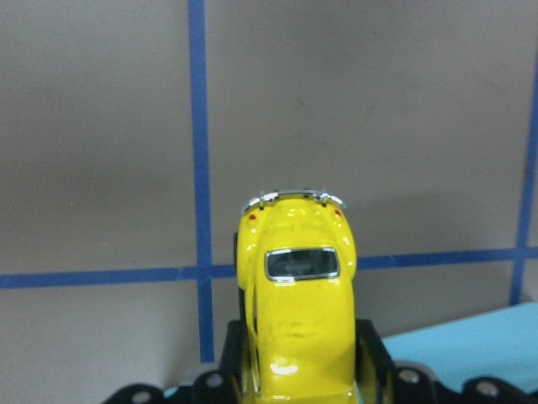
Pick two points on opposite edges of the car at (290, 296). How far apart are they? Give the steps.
Physical span ≈ 4.1 cm
Edges: (244, 297), (353, 296)
Apparent span = sqrt((353 - 244)^2 + (297 - 296)^2) = 109 px
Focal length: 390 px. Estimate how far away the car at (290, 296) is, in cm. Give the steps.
Distance = focal length * physical span / apparent span = 390 * 4.1 / 109 = 14.7 cm
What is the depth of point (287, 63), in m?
0.25
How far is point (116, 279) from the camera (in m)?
0.27
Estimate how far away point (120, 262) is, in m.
0.26
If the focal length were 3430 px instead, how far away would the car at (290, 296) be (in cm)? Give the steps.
Distance = focal length * physical span / apparent span = 3430 * 4.1 / 109 = 129.0 cm
